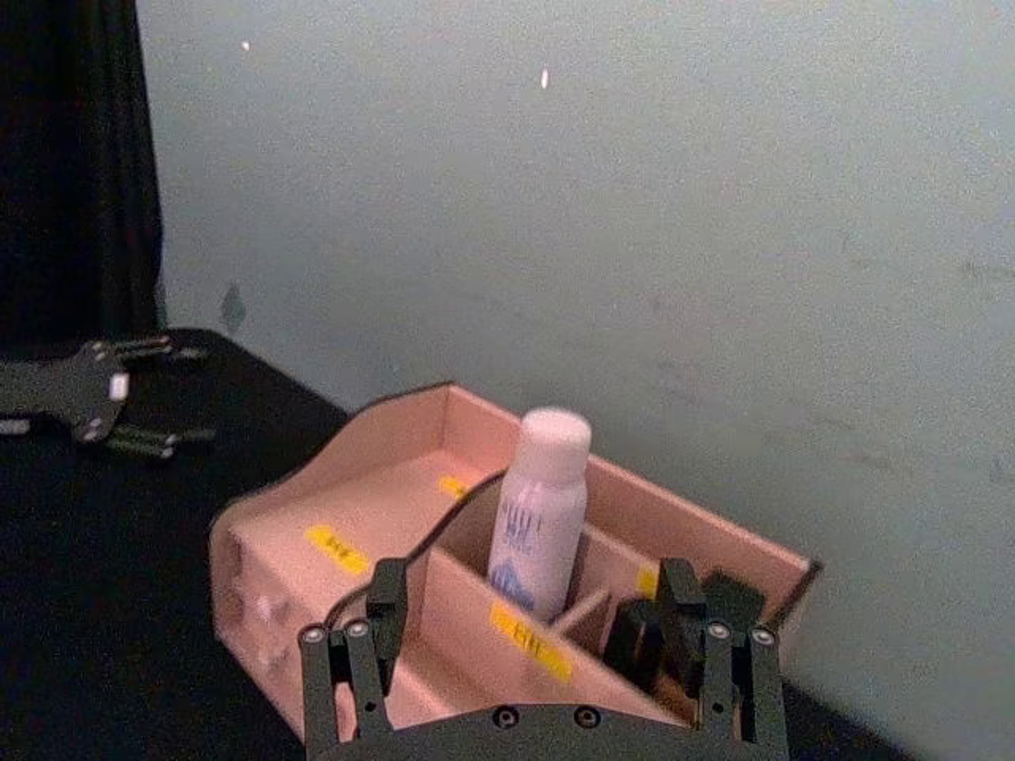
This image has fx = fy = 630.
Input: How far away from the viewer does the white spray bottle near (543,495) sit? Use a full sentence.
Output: The photo places the white spray bottle near (543,495) at a depth of 29.9 cm.
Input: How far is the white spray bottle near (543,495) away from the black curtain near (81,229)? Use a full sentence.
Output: The vector from the white spray bottle near (543,495) to the black curtain near (81,229) has a length of 90.5 cm.
